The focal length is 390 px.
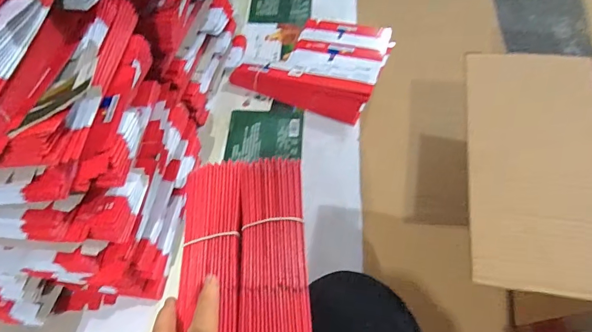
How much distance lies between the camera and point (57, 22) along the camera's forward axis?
1.656 feet

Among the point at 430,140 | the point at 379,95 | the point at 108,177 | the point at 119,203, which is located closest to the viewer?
the point at 108,177

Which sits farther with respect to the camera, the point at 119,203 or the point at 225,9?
the point at 225,9

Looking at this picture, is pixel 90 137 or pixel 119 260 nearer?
pixel 90 137

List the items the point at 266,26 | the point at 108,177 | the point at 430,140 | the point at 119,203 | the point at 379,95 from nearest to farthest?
the point at 108,177
the point at 119,203
the point at 430,140
the point at 379,95
the point at 266,26

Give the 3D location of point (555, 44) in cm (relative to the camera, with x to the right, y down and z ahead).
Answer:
(69.2, -32.4, 103.6)

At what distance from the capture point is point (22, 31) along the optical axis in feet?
1.389

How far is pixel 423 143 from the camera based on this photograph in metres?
0.879

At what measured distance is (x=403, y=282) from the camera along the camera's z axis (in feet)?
2.406

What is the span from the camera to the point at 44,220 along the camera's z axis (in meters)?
0.494

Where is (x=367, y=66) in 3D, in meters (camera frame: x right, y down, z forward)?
(0.182, -0.256, 0.997)

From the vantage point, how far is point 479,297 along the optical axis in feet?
2.407

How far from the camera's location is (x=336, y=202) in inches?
33.27

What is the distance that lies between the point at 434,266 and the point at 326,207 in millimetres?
250

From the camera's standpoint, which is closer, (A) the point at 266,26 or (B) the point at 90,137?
(B) the point at 90,137

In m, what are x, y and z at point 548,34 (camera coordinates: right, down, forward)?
(0.677, -0.353, 1.043)

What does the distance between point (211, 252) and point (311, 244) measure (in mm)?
525

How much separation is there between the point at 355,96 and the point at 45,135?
0.679m

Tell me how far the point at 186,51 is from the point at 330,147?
392 millimetres

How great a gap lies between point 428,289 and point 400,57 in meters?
0.594

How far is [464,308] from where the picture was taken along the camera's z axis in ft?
2.436

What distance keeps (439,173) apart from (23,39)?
0.747 m

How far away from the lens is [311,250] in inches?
32.13
